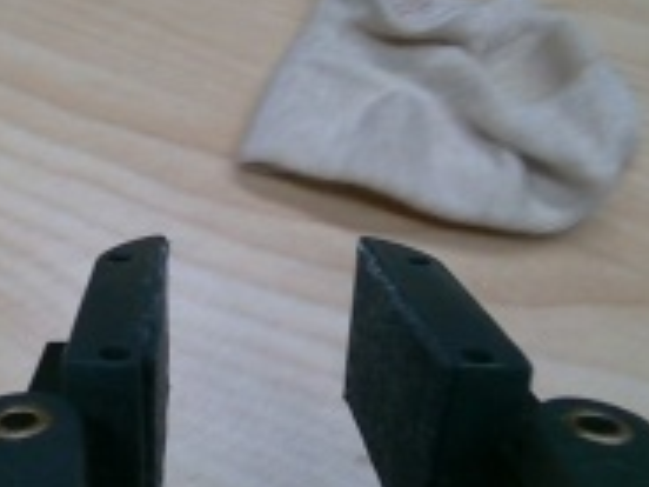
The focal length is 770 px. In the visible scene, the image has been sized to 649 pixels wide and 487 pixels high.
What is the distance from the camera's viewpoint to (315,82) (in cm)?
19.6

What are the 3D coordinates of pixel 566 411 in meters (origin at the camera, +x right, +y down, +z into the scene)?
(0.022, 0.016, 0.075)

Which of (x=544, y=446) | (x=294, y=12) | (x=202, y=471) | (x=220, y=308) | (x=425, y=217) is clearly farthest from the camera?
(x=294, y=12)

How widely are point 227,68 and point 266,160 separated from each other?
0.047 m

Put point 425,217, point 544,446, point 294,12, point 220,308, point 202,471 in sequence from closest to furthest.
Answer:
point 544,446
point 202,471
point 220,308
point 425,217
point 294,12

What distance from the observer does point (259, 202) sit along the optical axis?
18.7cm

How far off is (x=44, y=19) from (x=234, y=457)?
0.151 m

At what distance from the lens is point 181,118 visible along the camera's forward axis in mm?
203

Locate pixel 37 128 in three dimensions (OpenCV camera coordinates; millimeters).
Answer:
(-76, -31, 195)

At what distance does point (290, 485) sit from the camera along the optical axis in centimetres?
14.3

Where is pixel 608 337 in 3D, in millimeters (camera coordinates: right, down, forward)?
(59, 20, 174)

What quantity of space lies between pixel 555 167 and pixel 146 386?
5.26 inches

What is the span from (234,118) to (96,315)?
13.2cm

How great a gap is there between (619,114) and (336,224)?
68 millimetres

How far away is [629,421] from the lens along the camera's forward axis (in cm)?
7.5

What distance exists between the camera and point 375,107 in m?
0.194

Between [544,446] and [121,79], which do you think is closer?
[544,446]

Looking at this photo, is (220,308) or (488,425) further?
(220,308)

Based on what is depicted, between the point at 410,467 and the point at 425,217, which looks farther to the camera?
the point at 425,217

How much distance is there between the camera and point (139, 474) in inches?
2.85

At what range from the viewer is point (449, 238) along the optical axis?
0.611 ft

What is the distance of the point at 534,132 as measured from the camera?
18.8 centimetres

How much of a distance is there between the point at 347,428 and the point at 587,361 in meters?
0.054
